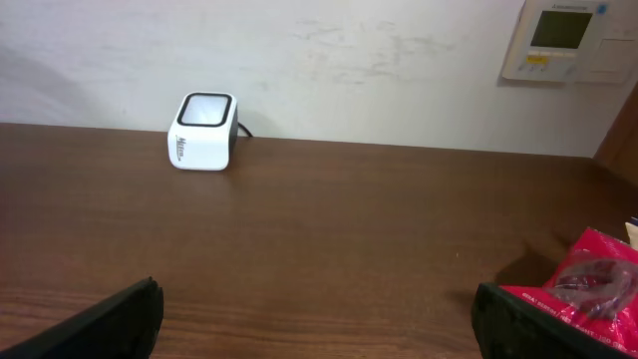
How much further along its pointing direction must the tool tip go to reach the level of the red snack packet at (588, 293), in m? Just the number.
0.111

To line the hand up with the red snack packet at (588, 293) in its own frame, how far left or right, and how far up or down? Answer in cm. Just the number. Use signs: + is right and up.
[+20.1, -10.5]

